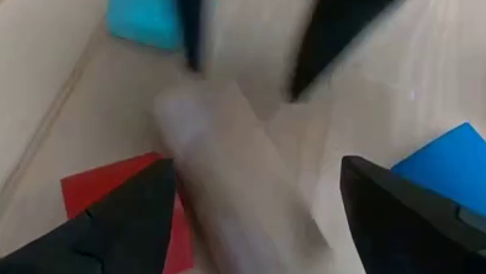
Tap the red block seen at 93,186 on its side farthest from the plain wood cylinder seen at 226,185. Does it scoot right or left as the camera sees it?
right
If the red block seen at 93,186 were knocked straight sideways toward the farther of the photo's left and right edges, which edge would it head for, right or left?
right
